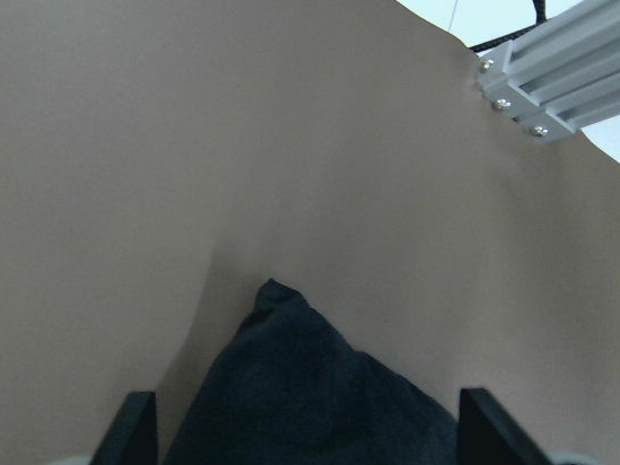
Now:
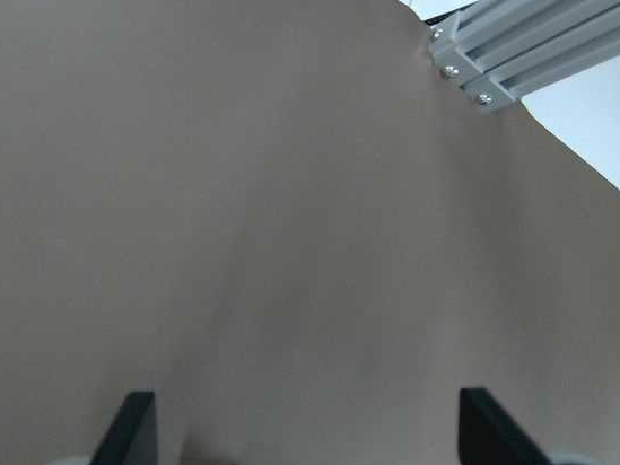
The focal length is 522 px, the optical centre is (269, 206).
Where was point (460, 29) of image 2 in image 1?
[513, 61]
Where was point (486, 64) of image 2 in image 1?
[542, 97]
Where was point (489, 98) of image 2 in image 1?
[545, 130]
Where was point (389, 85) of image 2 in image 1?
[437, 123]
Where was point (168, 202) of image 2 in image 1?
[212, 274]
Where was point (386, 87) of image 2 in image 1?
[434, 126]
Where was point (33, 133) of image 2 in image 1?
[72, 214]
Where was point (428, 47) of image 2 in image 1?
[478, 80]
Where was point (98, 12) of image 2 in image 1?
[133, 78]
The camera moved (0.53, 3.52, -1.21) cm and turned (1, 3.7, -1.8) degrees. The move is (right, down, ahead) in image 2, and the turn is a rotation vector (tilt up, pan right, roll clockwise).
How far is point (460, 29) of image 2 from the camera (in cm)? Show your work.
In image 1: (513, 61)
Lens distortion: small
Corrected for the turn = (513, 61) rotated by (-1, -3.7, 1.8) degrees = (476, 82)
Disparity in y = 82 - 29 = 53 px
Pixels from centre = 82 - 206 = -124 px
Depth = (focal length * move down - pixels from centre * move ahead) / disparity = (522 * 3.52 - (-124) * (-1.21)) / 53 = (1837.44 - 150.04) / 53 = 1687.4 / 53 = 31.8 cm
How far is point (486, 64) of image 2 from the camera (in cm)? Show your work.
In image 1: (542, 97)
Lens distortion: small
Corrected for the turn = (542, 97) rotated by (-1, -3.7, 1.8) degrees = (503, 117)
Disparity in y = 117 - 64 = 53 px
Pixels from centre = 117 - 206 = -89 px
Depth = (focal length * move down - pixels from centre * move ahead) / disparity = (522 * 3.52 - (-89) * (-1.21)) / 53 = (1837.44 - 107.69) / 53 = 1729.75 / 53 = 32.6 cm
